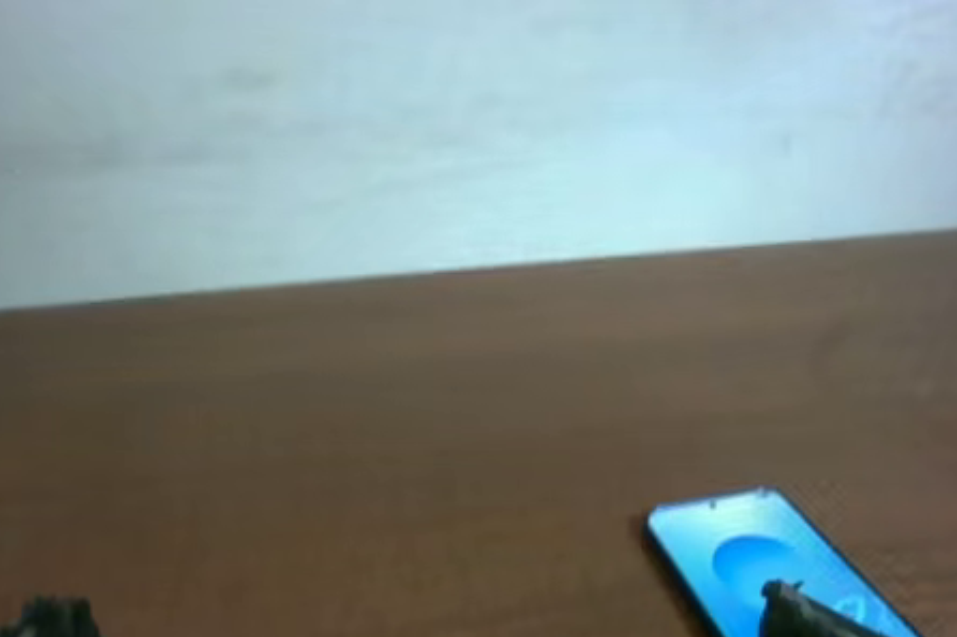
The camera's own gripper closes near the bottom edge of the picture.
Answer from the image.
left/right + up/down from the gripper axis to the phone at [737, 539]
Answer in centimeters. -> Right: 14.2 centimeters, down: 13.5 centimeters.
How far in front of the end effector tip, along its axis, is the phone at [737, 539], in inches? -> 7.5 inches.
